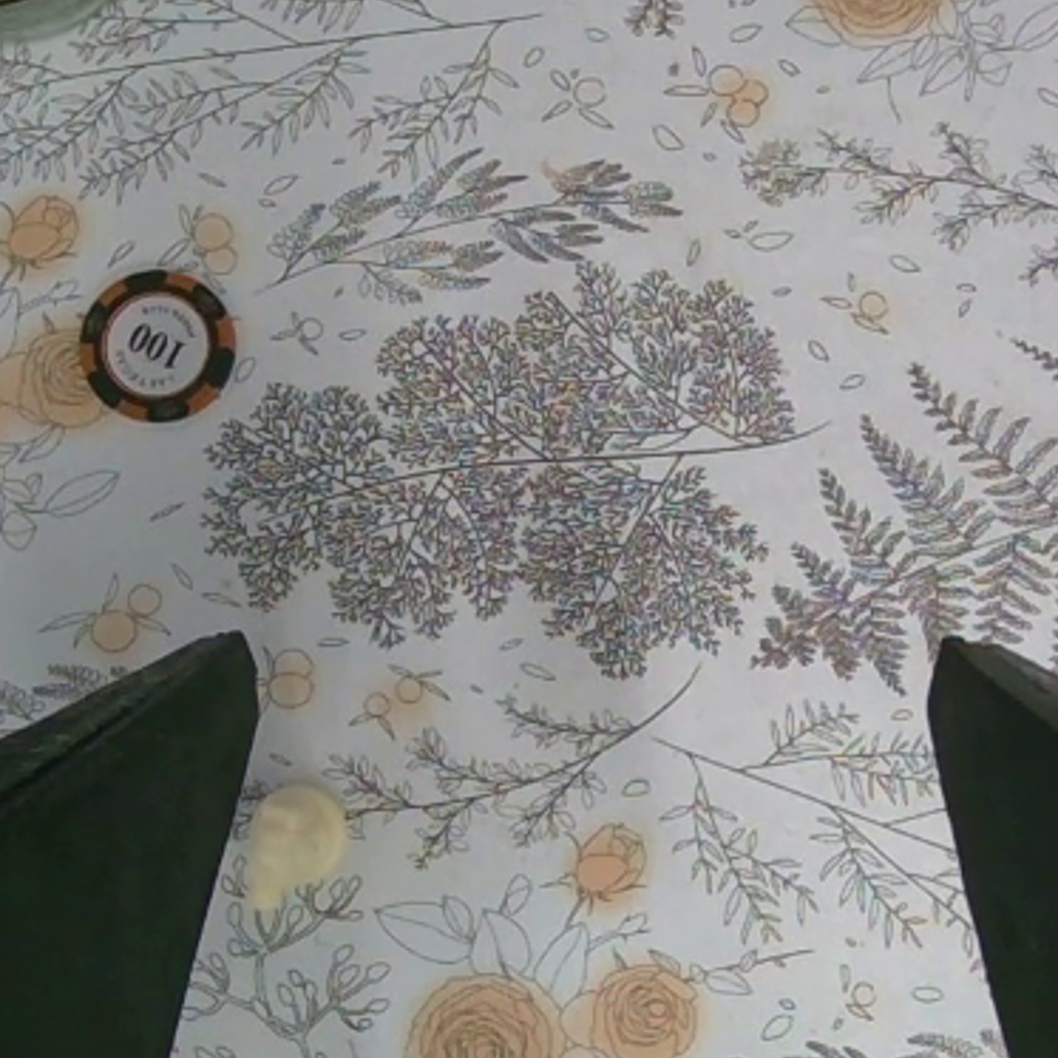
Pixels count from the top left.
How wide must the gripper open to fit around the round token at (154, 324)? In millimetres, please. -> 39 mm
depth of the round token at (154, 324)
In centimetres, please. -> 31.3 cm
